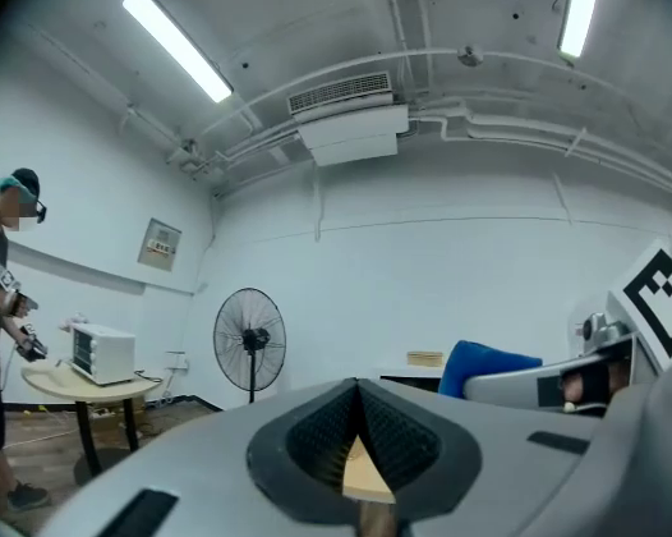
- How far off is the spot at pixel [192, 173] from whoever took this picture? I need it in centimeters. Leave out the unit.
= 245.8
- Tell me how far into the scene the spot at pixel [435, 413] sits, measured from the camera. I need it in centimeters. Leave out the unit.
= 5.8
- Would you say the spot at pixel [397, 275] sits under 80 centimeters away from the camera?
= Nope
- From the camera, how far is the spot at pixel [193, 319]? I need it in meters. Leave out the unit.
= 2.404
